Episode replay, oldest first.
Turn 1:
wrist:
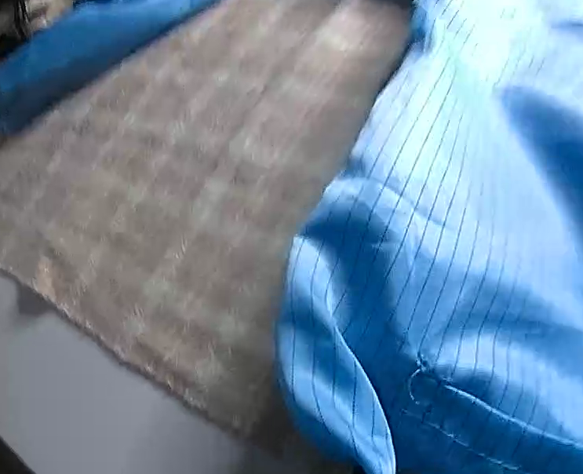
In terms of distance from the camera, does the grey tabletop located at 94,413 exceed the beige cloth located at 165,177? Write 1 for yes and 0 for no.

0

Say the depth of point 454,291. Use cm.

12.9 centimeters

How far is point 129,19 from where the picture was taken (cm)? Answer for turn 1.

31.7 centimeters

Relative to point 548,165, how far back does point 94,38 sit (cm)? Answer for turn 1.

15.5 centimeters

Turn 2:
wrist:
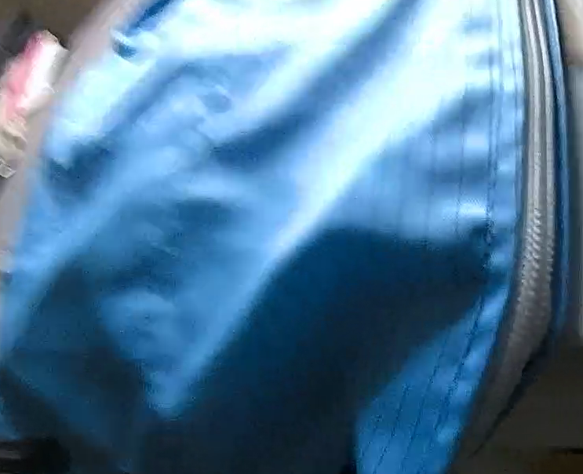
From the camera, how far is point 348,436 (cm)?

9.4 centimeters

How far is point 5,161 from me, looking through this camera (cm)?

58.4 centimeters

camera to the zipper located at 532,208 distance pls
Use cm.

7.8 centimeters

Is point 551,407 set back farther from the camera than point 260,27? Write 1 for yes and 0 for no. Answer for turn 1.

0

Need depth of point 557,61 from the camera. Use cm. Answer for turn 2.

9.4 centimeters

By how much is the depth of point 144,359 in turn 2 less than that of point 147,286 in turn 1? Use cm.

11.2 centimeters

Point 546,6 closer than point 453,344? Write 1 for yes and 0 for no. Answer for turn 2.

0

